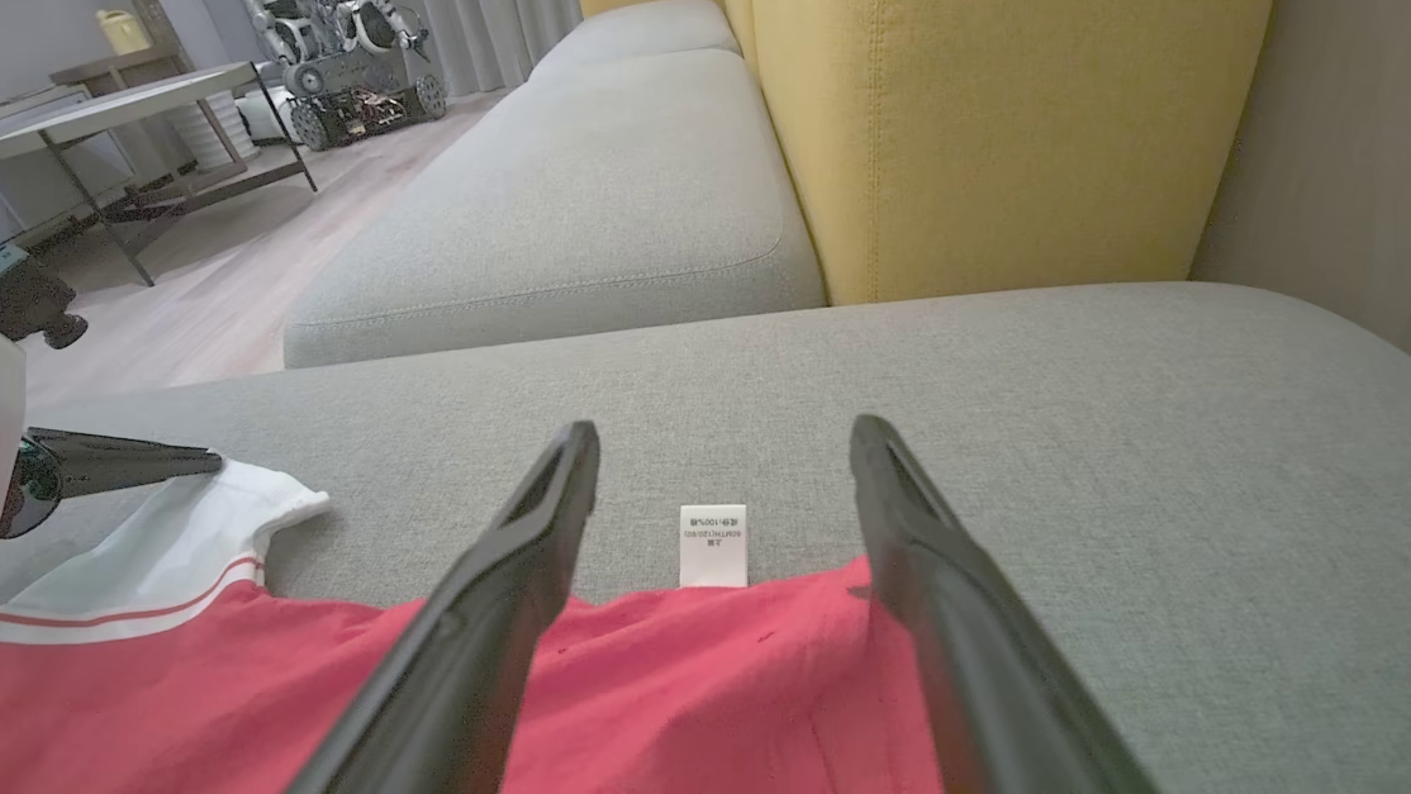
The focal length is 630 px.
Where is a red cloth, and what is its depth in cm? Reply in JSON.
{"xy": [665, 693], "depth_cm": 20.1}
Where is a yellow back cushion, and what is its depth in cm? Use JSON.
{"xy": [993, 74], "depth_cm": 43.0}
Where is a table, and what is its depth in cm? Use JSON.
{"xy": [96, 109], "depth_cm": 162.4}
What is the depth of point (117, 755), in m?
0.21
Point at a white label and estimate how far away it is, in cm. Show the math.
Pixel: (713, 543)
Edge pixels: (679, 545), (747, 545)
Apparent span = 747 - 679 = 68 px
True span ≈ 2.6 cm
Distance = focal length × true span / apparent span = 630 × 2.6 / 68 = 24.1 cm
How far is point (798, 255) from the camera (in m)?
0.62
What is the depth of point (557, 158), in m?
0.79
